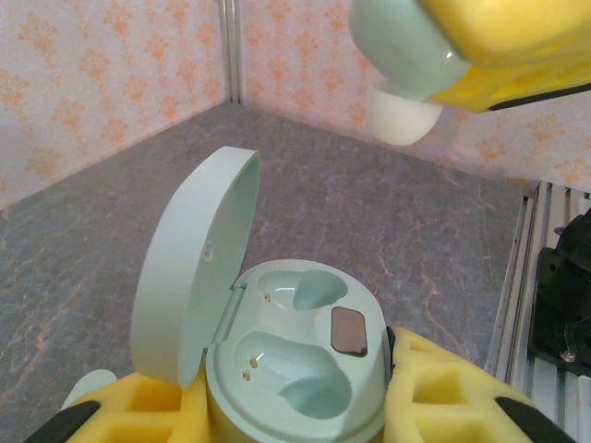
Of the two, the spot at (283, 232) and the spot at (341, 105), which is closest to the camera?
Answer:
The spot at (283, 232)
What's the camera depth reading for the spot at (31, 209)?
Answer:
0.571 m
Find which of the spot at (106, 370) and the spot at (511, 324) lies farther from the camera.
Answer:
The spot at (511, 324)
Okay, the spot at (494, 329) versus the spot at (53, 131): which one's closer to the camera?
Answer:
The spot at (494, 329)
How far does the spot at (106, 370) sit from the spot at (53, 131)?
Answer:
0.455 m
